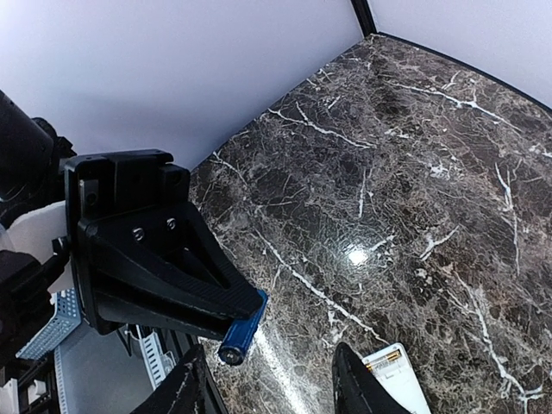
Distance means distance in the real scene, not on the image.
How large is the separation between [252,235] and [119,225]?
375 mm

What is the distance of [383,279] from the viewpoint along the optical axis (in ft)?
1.173

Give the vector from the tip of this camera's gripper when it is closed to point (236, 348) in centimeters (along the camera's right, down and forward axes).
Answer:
(-1.2, 0.1, 0.9)

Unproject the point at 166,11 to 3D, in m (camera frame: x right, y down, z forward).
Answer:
(-0.199, -0.386, 0.471)

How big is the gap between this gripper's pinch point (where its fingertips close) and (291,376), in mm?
307

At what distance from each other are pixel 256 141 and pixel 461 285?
47.2 centimetres

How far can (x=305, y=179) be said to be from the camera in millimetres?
501

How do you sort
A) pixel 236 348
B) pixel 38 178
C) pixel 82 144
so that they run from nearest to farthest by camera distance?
pixel 236 348 < pixel 38 178 < pixel 82 144

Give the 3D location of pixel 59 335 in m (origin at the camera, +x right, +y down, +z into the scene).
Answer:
(-0.540, 0.329, 0.583)

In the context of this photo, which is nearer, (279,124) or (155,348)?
(155,348)

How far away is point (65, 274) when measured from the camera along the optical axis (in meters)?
0.131

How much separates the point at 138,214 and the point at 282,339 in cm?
31.0

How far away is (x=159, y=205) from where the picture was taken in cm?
15.4

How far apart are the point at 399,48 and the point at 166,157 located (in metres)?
0.636

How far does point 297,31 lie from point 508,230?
0.604m

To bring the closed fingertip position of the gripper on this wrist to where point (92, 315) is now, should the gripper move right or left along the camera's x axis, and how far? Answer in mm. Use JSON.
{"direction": "left", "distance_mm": 96}

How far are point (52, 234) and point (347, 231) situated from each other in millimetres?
372

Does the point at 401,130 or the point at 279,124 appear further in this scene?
the point at 279,124

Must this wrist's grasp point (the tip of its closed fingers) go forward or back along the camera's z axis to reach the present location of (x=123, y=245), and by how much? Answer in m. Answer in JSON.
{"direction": "forward", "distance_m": 0.024}

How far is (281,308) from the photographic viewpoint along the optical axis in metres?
0.404

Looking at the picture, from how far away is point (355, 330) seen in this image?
1.118 feet

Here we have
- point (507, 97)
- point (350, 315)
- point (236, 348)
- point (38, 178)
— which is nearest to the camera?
point (236, 348)

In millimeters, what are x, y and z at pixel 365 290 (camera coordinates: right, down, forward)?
(127, 108, 363)

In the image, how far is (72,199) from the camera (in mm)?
124

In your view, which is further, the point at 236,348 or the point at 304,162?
the point at 304,162

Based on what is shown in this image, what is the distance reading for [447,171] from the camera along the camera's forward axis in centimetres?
38.3

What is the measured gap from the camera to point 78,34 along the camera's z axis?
0.415 metres
